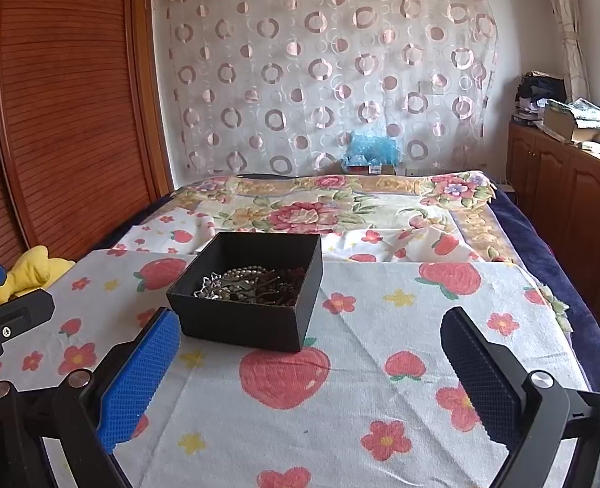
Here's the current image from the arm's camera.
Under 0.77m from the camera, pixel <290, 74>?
No
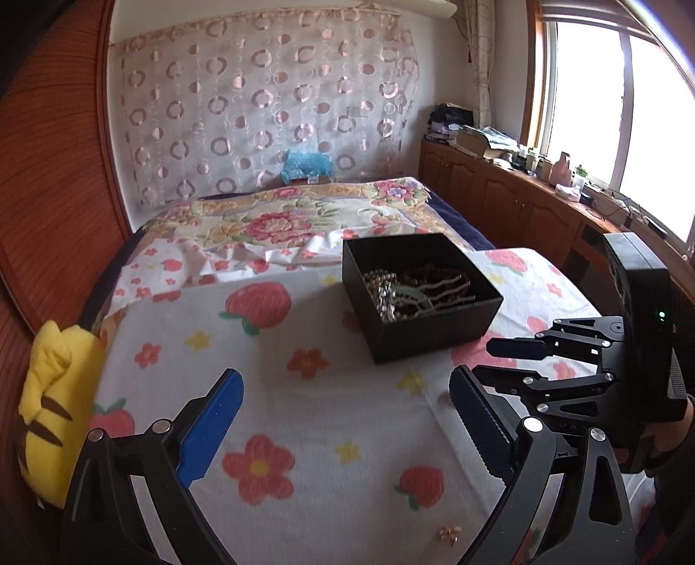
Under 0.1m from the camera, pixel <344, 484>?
No
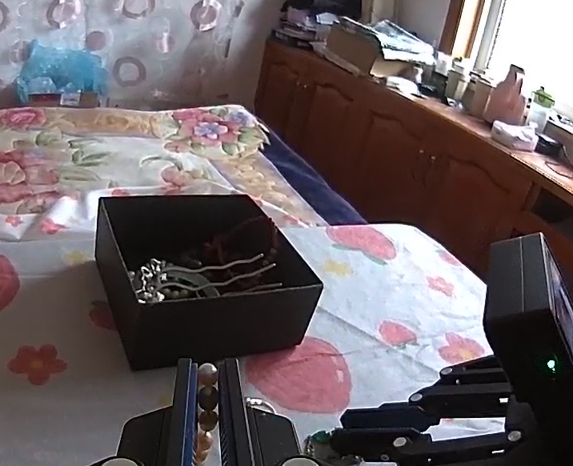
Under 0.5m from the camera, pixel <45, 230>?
No
